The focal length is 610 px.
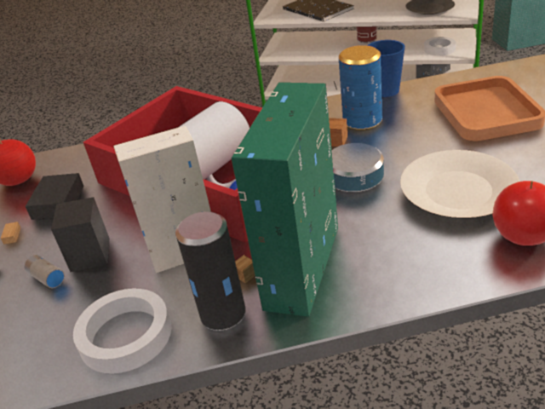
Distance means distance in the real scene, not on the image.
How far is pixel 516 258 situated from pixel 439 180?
179 mm

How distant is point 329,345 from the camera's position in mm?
668

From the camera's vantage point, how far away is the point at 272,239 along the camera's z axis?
2.079 feet

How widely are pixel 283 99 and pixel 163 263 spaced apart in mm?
268

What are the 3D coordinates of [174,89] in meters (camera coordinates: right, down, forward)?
(-0.163, -0.194, 1.040)

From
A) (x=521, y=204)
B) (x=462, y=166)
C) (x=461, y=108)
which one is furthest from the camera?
(x=461, y=108)

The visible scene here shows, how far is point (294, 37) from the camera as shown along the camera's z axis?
2367 millimetres

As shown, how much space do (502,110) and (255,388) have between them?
0.850 m

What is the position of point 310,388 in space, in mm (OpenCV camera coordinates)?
(88, 426, 1421)

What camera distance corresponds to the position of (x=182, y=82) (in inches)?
112.65

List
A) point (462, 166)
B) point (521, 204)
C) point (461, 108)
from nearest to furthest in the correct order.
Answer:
point (521, 204), point (462, 166), point (461, 108)

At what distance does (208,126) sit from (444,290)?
395 mm

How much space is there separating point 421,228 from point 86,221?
1.392 feet

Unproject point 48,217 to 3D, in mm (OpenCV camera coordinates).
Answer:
(-327, 19, 913)

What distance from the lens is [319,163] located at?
2.244 feet

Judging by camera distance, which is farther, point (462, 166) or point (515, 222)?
point (462, 166)

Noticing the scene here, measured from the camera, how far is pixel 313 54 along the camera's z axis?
221.6 centimetres

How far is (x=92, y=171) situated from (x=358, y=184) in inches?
17.22

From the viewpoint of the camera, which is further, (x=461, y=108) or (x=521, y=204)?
(x=461, y=108)

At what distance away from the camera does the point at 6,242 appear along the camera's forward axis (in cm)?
87.7

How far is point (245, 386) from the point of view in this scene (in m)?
1.451

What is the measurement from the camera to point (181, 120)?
1067 millimetres
